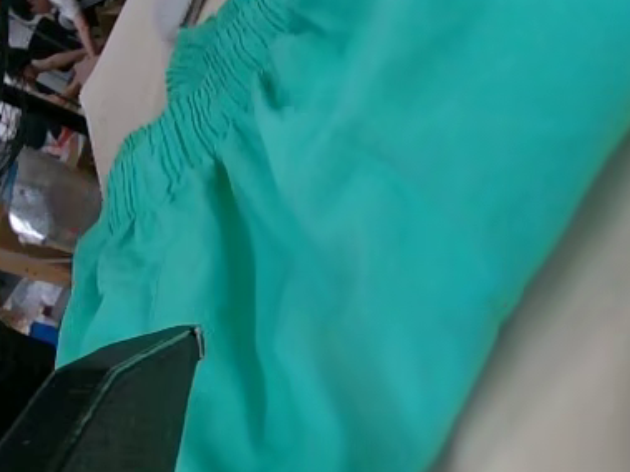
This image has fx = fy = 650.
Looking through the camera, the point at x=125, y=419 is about 0.076 m away.
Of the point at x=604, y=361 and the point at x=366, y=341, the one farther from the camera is the point at x=366, y=341.
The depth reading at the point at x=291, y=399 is 0.147 m.
